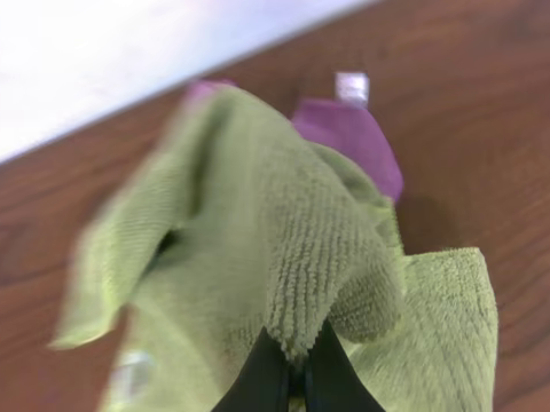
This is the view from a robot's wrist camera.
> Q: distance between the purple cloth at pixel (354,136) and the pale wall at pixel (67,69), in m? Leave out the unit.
0.228
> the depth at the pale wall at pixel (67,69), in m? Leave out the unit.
0.293
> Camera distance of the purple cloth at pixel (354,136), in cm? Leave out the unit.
27.6
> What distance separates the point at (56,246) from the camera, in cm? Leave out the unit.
29.8
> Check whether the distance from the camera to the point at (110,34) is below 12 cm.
No
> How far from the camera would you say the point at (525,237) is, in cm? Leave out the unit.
25.5
